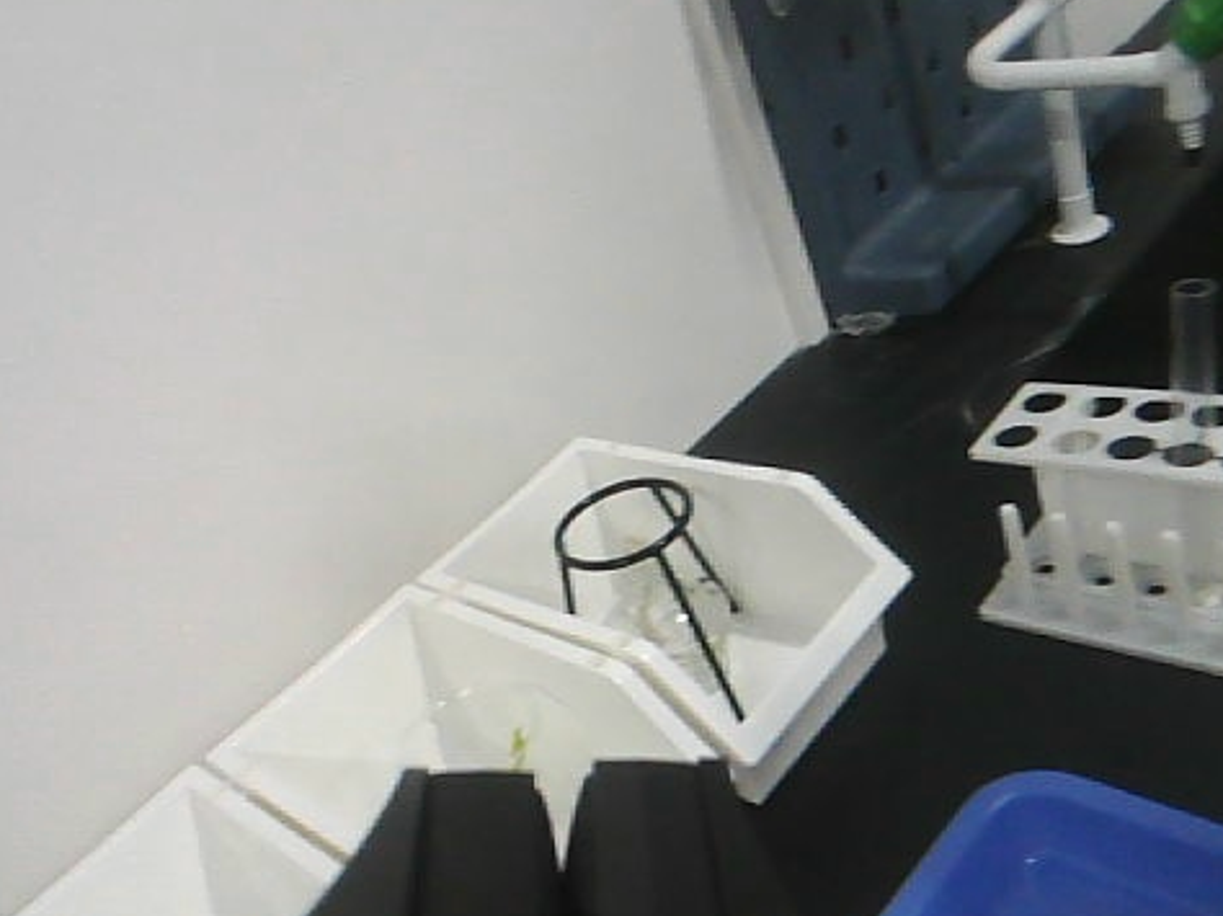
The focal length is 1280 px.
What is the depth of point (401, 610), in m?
0.75
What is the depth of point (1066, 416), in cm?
68.3
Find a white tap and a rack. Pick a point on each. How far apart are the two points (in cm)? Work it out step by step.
White tap: at (1056, 81), depth ≈ 83.4 cm
Rack: at (1198, 522), depth ≈ 61.8 cm
Gap in the image plane ≈ 28.7 cm
Depth gap = 83.4 − 61.8 = 21.6 cm
Total distance = √(gap in the image plane² + depth gap²) = √(28.7² + 21.6²) = 35.9 cm
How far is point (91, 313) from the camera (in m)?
0.67
